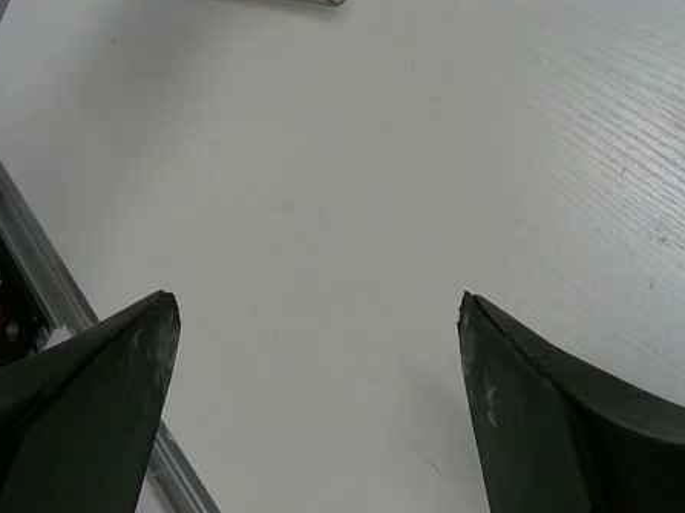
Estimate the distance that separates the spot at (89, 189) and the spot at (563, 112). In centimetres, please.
Close to 45.7 cm.
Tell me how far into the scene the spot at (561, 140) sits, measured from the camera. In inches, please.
Roughly 13.1 in.
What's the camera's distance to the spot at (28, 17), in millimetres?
It's 709 mm away.
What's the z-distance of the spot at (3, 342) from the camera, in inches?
The camera is 25.1 in from the spot at (3, 342).
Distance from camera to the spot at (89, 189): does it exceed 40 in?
no
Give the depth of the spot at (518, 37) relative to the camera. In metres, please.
Estimated at 0.353 m.
